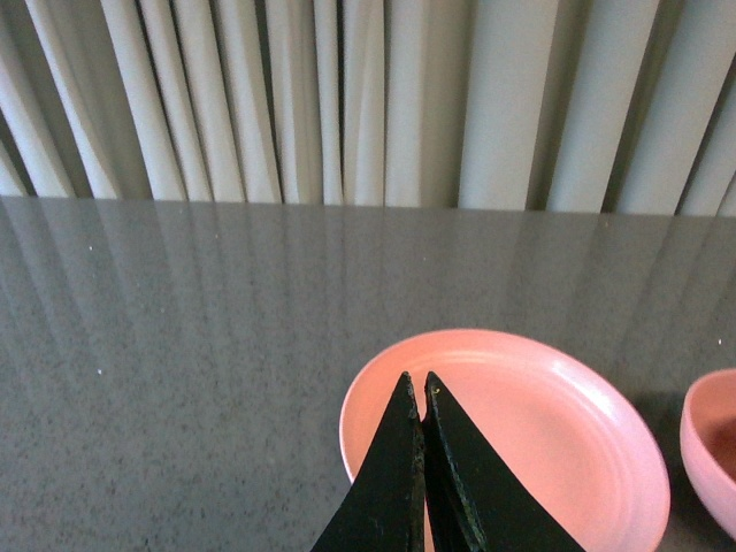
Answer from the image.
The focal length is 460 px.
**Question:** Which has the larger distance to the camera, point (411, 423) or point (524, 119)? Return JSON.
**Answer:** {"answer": "point (524, 119)"}

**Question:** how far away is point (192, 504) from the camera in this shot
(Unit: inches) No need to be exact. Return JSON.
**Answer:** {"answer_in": 11}

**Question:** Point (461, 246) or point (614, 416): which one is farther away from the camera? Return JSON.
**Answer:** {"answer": "point (461, 246)"}

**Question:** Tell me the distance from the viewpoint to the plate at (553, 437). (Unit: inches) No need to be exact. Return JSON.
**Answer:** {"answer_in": 12}

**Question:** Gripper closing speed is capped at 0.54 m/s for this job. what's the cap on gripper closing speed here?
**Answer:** Gripper closing speed is capped at 0.54 m/s.

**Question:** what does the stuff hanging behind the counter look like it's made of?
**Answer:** pale pleated fabric

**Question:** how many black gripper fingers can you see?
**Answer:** two

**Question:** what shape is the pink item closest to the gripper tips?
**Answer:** It's a rounded oval with a smooth rim.

